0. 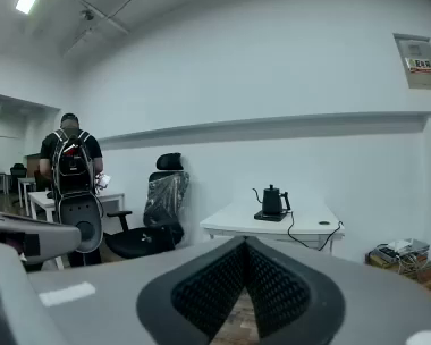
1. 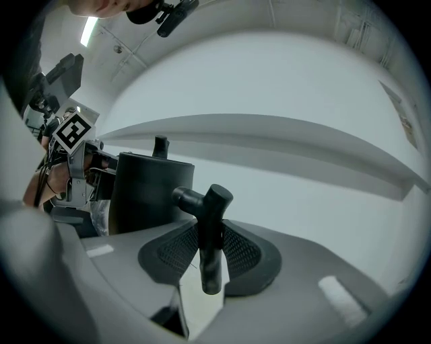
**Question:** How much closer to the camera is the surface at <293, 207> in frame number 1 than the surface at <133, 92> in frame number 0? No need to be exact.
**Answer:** 63 in.

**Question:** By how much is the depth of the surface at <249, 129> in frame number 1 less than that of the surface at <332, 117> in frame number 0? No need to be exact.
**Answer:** 29 in.

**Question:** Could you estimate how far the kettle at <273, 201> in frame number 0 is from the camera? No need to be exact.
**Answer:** 42 in.

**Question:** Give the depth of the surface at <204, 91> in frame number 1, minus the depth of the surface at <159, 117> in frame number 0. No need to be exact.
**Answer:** -52 in.

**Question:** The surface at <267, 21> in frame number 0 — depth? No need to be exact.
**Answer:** 48 in.

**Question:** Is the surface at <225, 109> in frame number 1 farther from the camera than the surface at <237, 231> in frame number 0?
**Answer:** No.

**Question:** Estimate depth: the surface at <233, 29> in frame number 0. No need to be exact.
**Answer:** 54 in.

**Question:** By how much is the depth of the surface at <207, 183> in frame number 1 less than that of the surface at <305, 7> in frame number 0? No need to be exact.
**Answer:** 21 in.

